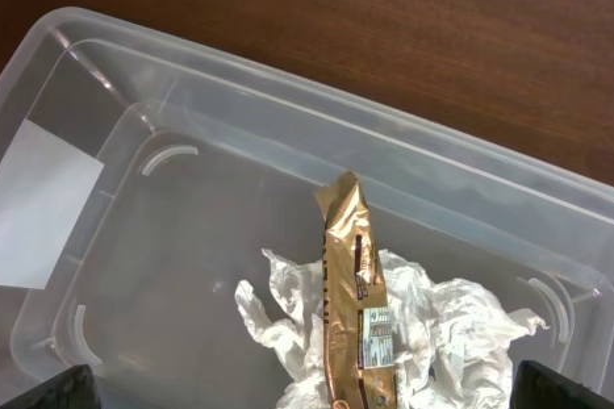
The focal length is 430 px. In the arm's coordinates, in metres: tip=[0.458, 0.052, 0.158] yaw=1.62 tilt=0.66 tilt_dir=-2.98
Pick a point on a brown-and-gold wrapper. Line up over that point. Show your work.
Brown-and-gold wrapper: at (355, 314)
Spot straight below the gripper: (327, 352)
Error right in the image: about 0.014 m
Error up in the image: about 0.017 m
Image right, in the arm's axes = (cos(yaw), sin(yaw)) = (cos(1.62), sin(1.62)) = (-0.049, 0.999)
Image up, in the arm's axes = (-sin(yaw), cos(yaw)) = (-0.999, -0.049)
Move = error right * image right + error up * image up = 0.014 * (-0.049, 0.999) + 0.017 * (-0.999, -0.049) = (-0.018, 0.013) m
New position = tip + move = (0.458, 0.052) + (-0.018, 0.013) = (0.440, 0.065) m
Length of the move = sqrt((-0.018)^2 + 0.013^2) = 0.022 m
Lined up before moving (within 0.02 m)? 0.022 >= 0.02, so no
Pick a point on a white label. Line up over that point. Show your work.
White label: at (13, 240)
Spot straight below the gripper: (327, 352)
Error right in the image: about -0.160 m
Error up in the image: about 0.054 m
Image right, in the arm's axes = (cos(yaw), sin(yaw)) = (cos(1.62), sin(1.62)) = (-0.049, 0.999)
Image up, in the arm's axes = (-sin(yaw), cos(yaw)) = (-0.999, -0.049)
Move = error right * image right + error up * image up = -0.160 * (-0.049, 0.999) + 0.054 * (-0.999, -0.049) = (-0.046, -0.162) m
New position = tip + move = (0.458, 0.052) + (-0.046, -0.162) = (0.412, -0.110) m
Length of the move = sqrt((-0.046)^2 + (-0.162)^2) = 0.168 m
Lined up before moving (within 0.02 m)? 0.168 >= 0.02, so no
